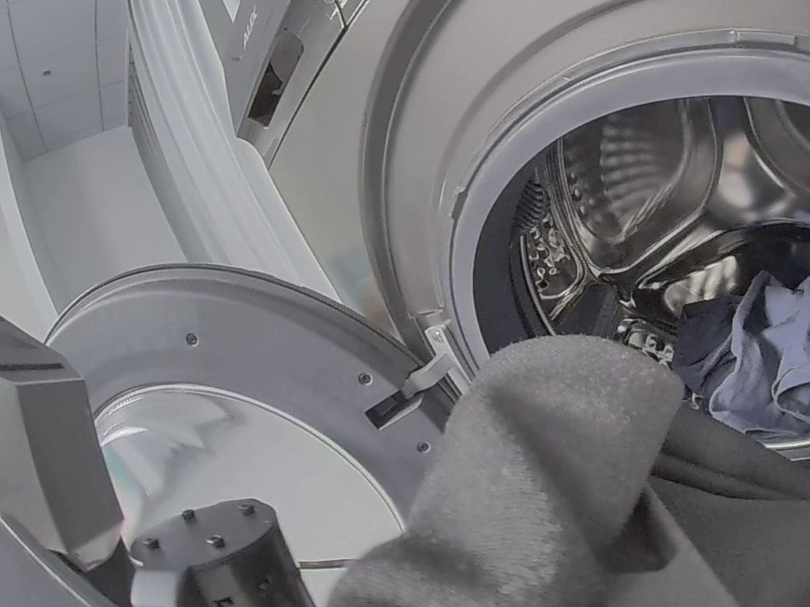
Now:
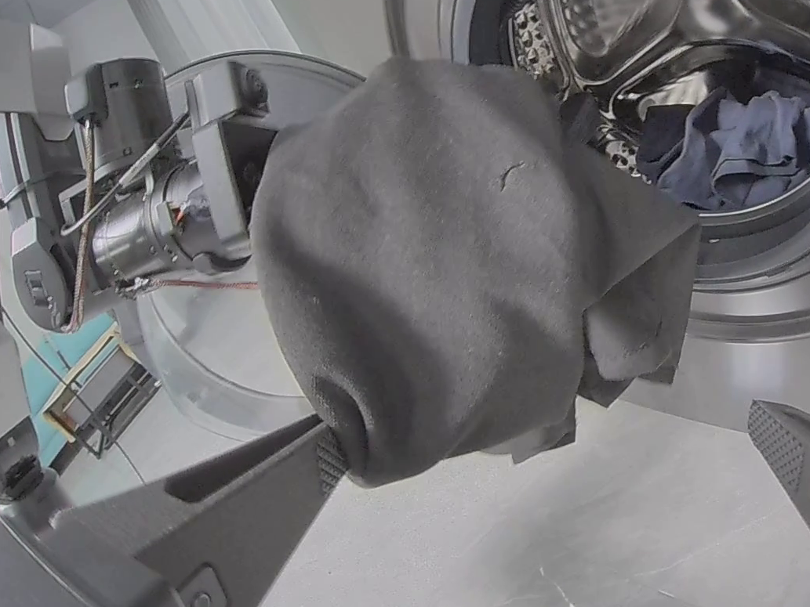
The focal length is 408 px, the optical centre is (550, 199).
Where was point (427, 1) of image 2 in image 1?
[418, 219]
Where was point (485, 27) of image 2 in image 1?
[492, 248]
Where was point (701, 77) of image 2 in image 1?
[733, 260]
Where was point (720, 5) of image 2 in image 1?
[749, 177]
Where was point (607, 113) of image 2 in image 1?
[628, 302]
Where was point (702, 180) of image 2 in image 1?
[760, 391]
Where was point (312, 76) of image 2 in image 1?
[272, 304]
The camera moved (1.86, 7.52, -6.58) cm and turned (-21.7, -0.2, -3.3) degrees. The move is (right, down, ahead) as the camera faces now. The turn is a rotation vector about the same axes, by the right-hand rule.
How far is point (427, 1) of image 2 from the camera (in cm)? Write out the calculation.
Same point in image 1: (418, 219)
Lens distortion: too large to triangulate
Depth ≈ 30.4 cm
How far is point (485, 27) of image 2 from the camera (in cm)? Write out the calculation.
Same point in image 1: (492, 248)
Lens distortion: too large to triangulate
Depth ≈ 31.0 cm
